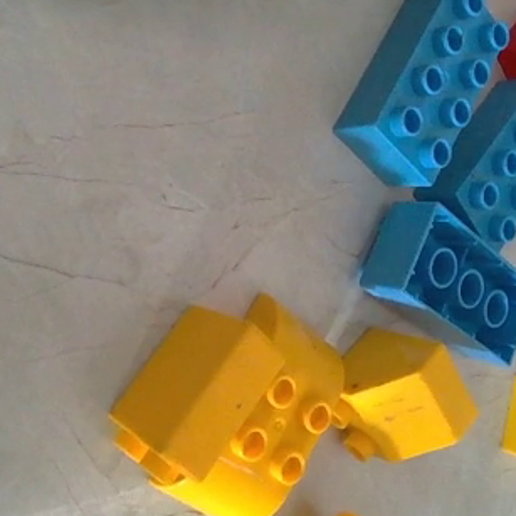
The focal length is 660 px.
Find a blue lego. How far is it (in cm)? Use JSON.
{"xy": [409, 108], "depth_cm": 19.6}
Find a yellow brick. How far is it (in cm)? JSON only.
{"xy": [409, 404], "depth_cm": 20.0}
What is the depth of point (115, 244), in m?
0.175
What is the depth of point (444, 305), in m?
0.219
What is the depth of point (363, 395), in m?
0.202
